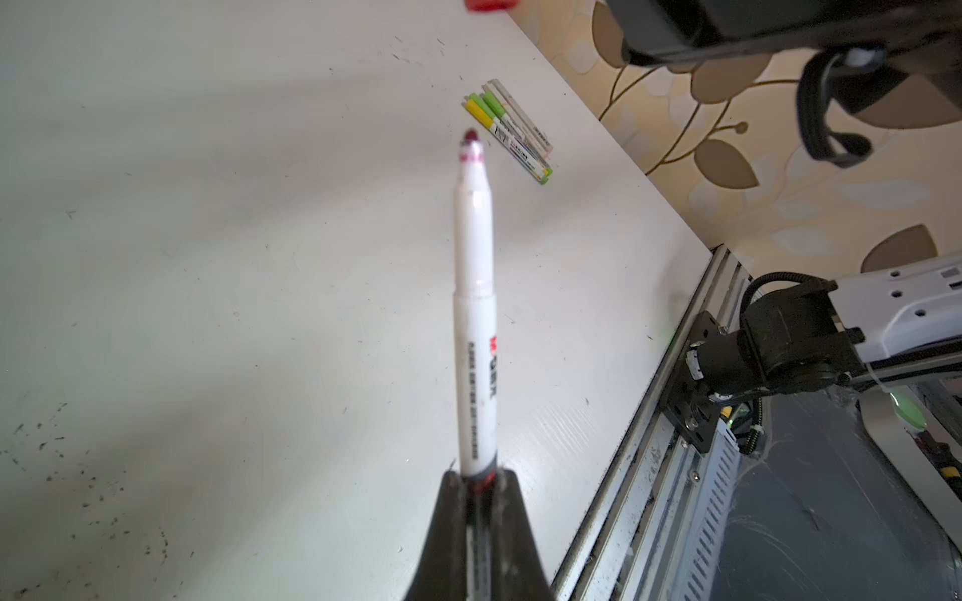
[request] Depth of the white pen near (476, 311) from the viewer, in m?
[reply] 0.083 meters.
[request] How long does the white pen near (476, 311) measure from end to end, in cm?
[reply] I'd guess 8.5 centimeters.
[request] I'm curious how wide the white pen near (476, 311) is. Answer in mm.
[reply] Around 11 millimeters, I'd say.
